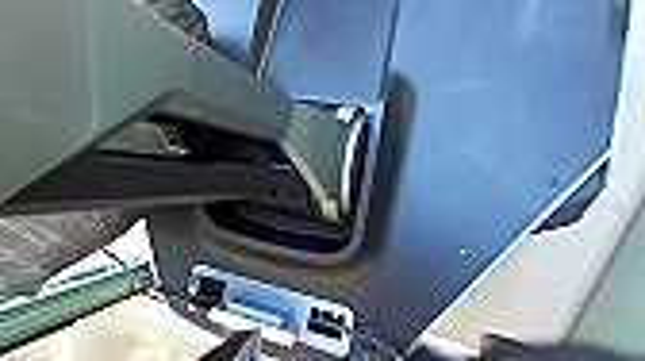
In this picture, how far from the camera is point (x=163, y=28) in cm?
13.1
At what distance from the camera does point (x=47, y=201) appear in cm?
10.9
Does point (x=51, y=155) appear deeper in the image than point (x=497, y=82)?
No.
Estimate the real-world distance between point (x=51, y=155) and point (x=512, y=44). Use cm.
40.8
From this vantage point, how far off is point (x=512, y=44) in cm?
36.3
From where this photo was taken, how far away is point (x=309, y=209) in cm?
33.7
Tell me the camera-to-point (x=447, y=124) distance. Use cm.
36.8
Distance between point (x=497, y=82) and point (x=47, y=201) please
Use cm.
38.6
